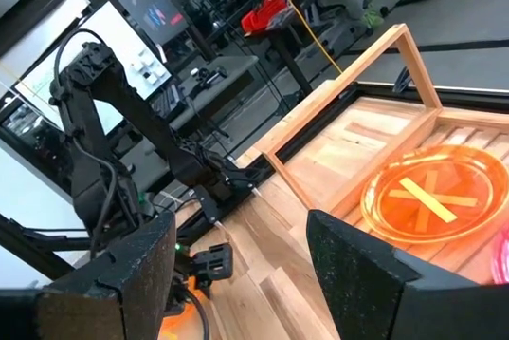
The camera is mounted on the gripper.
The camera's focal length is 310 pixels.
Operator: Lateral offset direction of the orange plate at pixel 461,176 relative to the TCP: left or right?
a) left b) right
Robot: b)
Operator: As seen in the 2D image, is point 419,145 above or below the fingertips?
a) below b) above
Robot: b)
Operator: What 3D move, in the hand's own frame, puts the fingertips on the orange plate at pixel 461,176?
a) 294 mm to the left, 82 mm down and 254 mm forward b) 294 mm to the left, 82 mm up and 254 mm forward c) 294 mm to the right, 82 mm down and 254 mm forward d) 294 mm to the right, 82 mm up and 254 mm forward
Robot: c)
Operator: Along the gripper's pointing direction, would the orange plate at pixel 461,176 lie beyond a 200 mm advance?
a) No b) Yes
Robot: b)
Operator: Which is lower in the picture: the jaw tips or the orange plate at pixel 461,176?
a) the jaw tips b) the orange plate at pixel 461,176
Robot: a)
